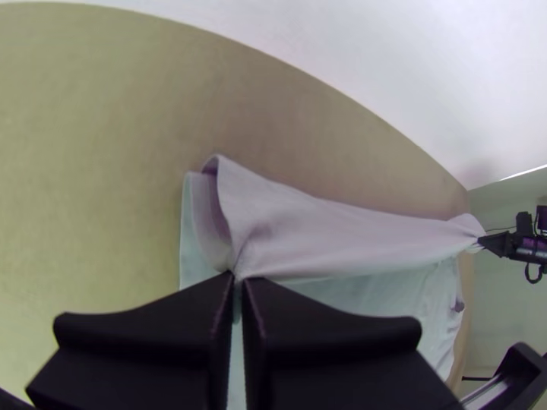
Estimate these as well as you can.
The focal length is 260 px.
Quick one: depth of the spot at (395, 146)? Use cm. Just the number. 40.3
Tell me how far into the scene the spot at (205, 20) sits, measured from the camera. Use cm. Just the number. 22.5
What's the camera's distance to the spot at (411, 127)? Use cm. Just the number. 43.8
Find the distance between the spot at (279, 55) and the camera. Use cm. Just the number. 28.5
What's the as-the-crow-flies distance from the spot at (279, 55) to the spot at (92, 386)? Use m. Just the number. 0.337
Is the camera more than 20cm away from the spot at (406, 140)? Yes.
